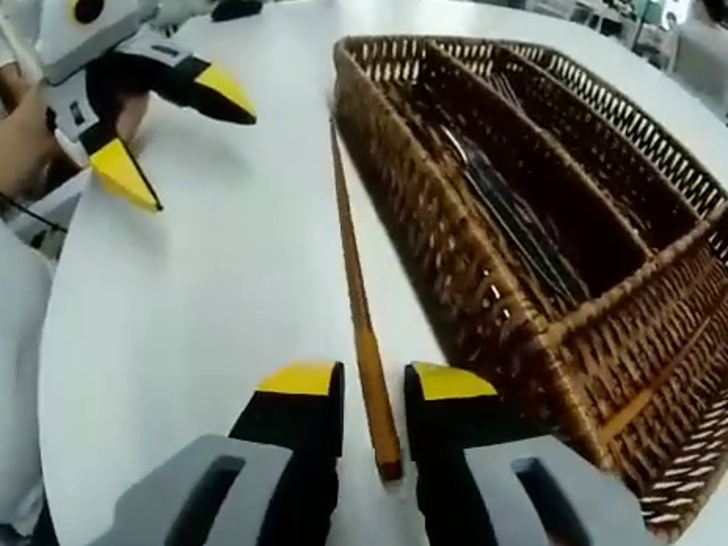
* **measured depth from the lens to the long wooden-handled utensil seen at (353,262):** 15.8 centimetres
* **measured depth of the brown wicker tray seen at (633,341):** 12.8 centimetres
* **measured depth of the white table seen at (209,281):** 15.2 centimetres
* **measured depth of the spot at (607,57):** 47.5 centimetres
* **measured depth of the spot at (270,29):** 38.3 centimetres
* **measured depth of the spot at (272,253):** 16.2 centimetres
